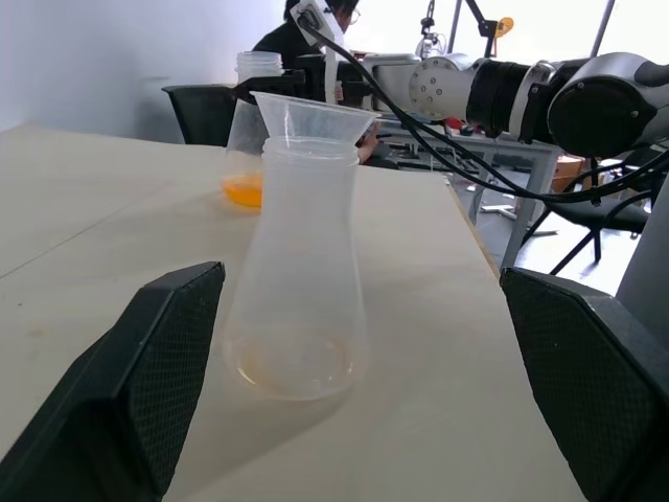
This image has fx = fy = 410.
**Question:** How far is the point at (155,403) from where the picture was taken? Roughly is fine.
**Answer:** It's 6 cm away.

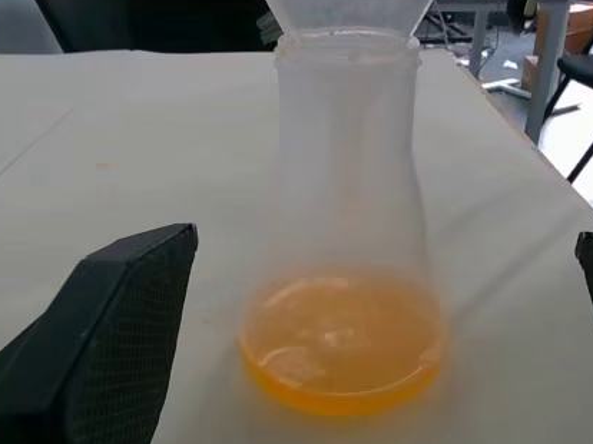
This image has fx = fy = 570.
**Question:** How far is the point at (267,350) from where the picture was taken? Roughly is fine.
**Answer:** It's 24 cm away.

